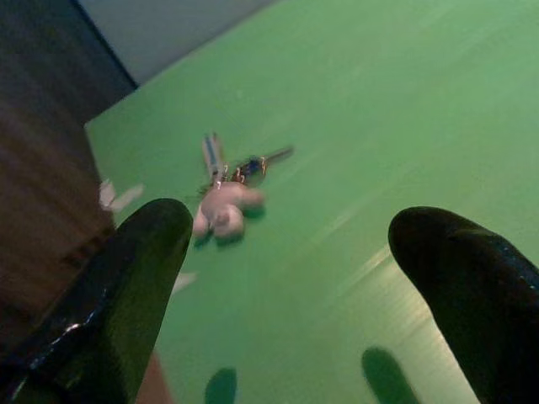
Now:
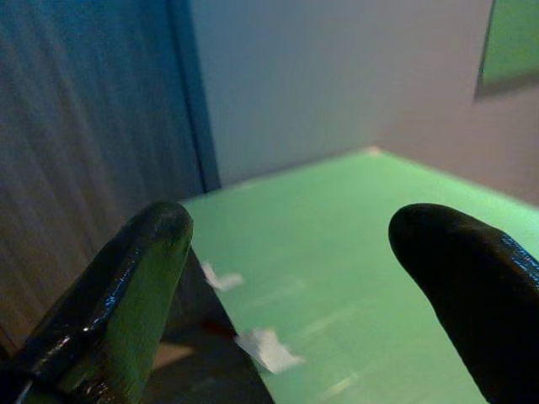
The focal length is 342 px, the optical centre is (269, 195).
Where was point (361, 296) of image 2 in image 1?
[313, 182]
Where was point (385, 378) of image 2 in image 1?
[345, 292]
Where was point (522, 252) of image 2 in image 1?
on the gripper
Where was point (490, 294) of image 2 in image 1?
on the gripper
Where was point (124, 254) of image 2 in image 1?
on the gripper
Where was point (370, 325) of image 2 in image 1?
[325, 220]
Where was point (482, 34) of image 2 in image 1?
out of view
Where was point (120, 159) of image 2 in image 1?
[18, 88]
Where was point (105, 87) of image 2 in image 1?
out of view
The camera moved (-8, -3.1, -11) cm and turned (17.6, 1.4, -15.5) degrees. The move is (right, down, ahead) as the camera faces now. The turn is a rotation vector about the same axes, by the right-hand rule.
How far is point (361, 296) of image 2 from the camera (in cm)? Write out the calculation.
Same point in image 1: (313, 182)
Lens distortion: small
Without the rotation = (313, 182) rotated by (-17.6, -1.4, 15.5) degrees = (294, 300)
Parallax in x = 294 − 361 = -67 px
Pixels from centre = 294 − 269 = 25 px
Depth = (focal length × move right − pixels from centre × move ahead) / parallax = (342 × (-8) − 25 × (-11)) / (-67) = (-2736 − (-275)) / (-67) = -2461 / (-67) = 36.7 cm
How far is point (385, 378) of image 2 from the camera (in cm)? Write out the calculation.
Same point in image 1: (345, 292)
Lens distortion: small
Without the rotation = (345, 292) rotated by (-17.6, -1.4, 15.5) degrees = (299, 438)
Parallax in x = 299 − 385 = -86 px
Pixels from centre = 299 − 269 = 30 px
Depth = (focal length × move right − pixels from centre × move ahead) / parallax = (342 × (-8) − 30 × (-11)) / (-86) = (-2736 − (-330)) / (-86) = -2406 / (-86) = 28.0 cm
